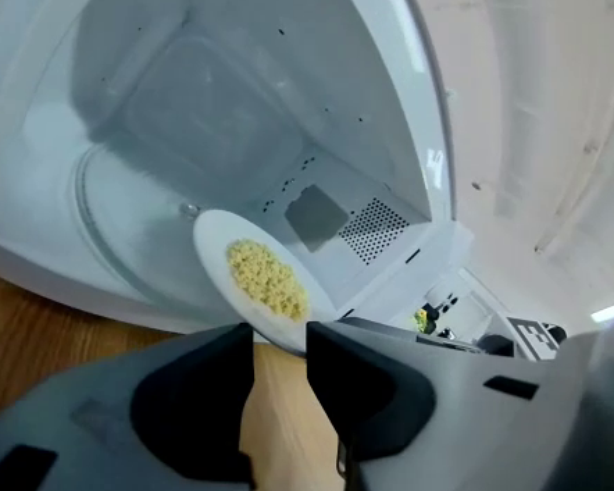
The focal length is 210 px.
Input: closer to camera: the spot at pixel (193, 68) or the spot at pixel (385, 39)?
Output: the spot at pixel (385, 39)
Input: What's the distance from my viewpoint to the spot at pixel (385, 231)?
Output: 23.2 centimetres
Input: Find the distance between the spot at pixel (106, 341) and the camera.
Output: 9.8 centimetres
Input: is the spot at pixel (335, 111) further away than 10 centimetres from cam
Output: yes
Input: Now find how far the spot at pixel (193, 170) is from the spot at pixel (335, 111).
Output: 23.1 centimetres
